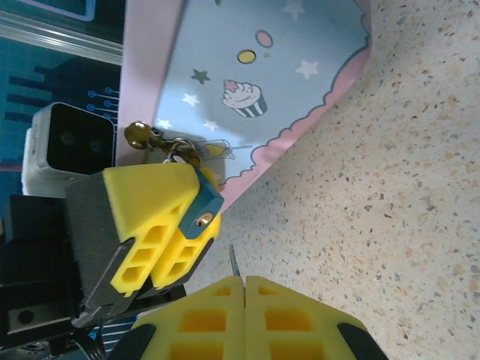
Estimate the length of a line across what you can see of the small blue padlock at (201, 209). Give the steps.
Real size ≈ 2.8 cm
Edges: (194, 239), (209, 181)
Apparent size = √((209 - 194)² + (239 - 181)²) = 60 px
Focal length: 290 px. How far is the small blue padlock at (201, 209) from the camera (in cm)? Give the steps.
Distance from the camera = focal length · real size / apparent size = 290 · 2.8 / 60 = 13.5 cm
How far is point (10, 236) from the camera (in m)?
0.132
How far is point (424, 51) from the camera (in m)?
0.134
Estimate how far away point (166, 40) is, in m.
0.096
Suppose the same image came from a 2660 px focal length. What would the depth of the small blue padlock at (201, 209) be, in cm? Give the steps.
Distance from the camera = focal length · real size / apparent size = 2660 · 2.8 / 60 = 124.1 cm
